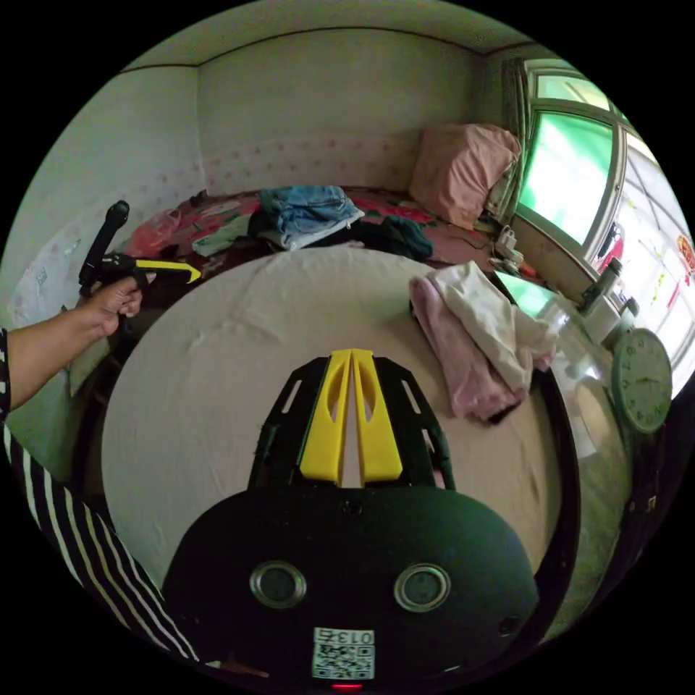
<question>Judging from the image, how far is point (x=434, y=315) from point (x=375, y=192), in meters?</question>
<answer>About 2.034 m</answer>
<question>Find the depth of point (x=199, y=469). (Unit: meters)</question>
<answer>About 0.242 m</answer>
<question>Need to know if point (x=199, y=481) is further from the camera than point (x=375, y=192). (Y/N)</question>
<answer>N</answer>
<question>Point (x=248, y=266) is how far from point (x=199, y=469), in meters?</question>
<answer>About 0.574 m</answer>
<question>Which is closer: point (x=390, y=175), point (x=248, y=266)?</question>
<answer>Point (x=248, y=266)</answer>
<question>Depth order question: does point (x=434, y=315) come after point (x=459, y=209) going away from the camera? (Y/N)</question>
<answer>N</answer>
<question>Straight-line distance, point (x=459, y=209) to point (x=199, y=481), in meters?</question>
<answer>About 1.820 m</answer>
